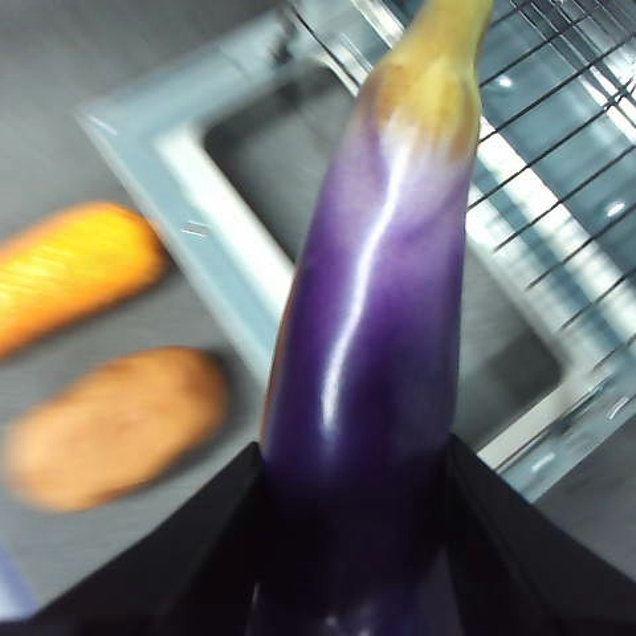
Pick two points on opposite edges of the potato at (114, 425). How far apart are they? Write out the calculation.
Actual size ≈ 5.4 cm
Edges: (82, 376), (149, 478)
Apparent size = √((149 - 82)² + (478 - 376)²) = 122 px
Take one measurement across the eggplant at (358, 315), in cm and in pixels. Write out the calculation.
Actual size ≈ 3.0 cm
Edges: (285, 311), (458, 322)
Apparent size = √((458 - 285)² + (322 - 311)²) = 173 px
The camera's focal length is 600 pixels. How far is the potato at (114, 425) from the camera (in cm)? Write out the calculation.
Depth = focal length · actual size / apparent size = 600 · 5.4 / 122 = 26.6 cm
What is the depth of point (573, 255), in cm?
32.4
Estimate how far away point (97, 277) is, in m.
0.296
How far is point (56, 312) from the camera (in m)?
0.296
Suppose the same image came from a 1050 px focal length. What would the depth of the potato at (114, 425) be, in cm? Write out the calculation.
Depth = focal length · actual size / apparent size = 1050 · 5.4 / 122 = 46.5 cm
